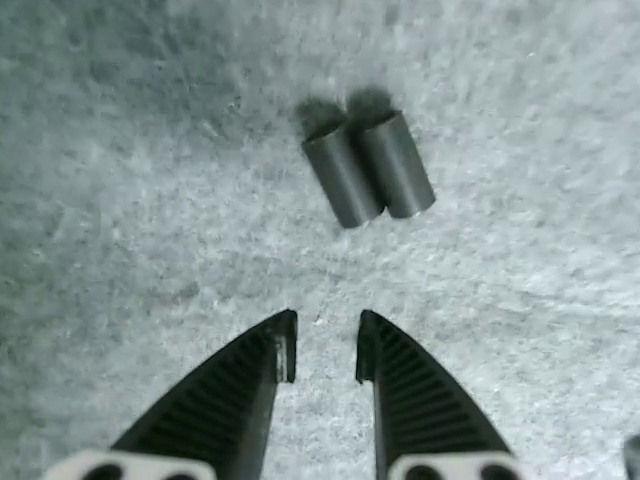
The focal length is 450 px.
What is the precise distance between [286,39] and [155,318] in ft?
0.398

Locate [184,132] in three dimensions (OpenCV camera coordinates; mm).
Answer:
(-53, -39, 163)

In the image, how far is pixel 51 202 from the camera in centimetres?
17.2

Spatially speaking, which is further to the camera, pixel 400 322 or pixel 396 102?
pixel 400 322

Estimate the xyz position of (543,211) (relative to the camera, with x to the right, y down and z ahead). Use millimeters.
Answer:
(80, -11, 173)

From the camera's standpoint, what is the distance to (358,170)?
0.504 feet

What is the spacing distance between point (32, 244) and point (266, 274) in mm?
92

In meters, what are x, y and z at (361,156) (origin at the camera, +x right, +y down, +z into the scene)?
(0.010, -0.029, 0.154)

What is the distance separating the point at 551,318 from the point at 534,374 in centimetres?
2.8

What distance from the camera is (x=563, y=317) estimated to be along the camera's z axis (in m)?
0.188

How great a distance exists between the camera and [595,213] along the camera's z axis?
173 mm

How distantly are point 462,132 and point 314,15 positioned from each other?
0.213 feet

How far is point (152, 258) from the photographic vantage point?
18.0cm

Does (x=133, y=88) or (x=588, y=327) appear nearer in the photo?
(x=133, y=88)

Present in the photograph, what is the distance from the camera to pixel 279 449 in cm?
21.3

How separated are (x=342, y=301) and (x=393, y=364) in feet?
0.266

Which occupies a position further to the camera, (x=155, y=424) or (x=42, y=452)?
(x=42, y=452)

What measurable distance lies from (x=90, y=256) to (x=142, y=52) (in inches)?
3.19

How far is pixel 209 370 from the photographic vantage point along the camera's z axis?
9.9 centimetres

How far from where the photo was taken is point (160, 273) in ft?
0.596

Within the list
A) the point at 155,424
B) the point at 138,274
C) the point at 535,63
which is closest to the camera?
the point at 155,424

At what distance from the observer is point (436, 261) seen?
0.180 meters

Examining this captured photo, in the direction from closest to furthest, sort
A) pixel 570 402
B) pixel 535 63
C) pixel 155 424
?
1. pixel 155 424
2. pixel 535 63
3. pixel 570 402
